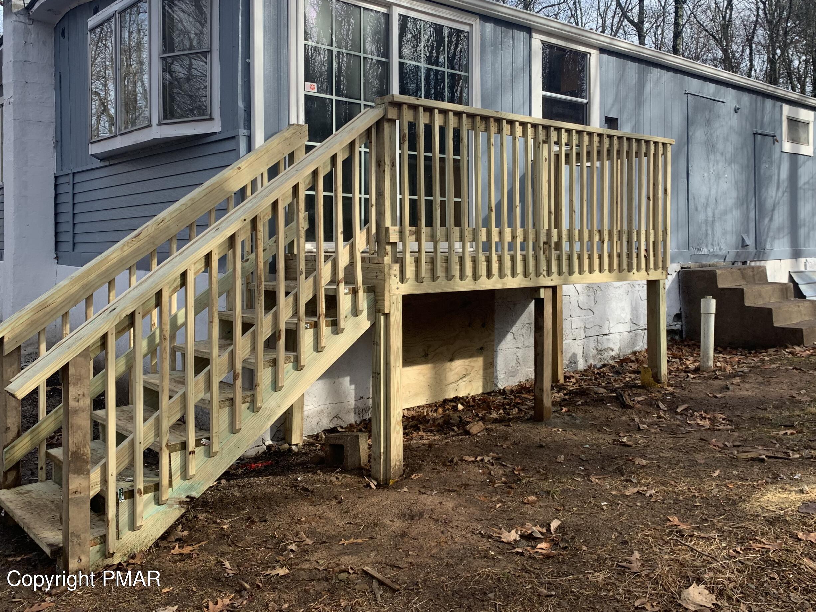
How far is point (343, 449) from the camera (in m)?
4.621
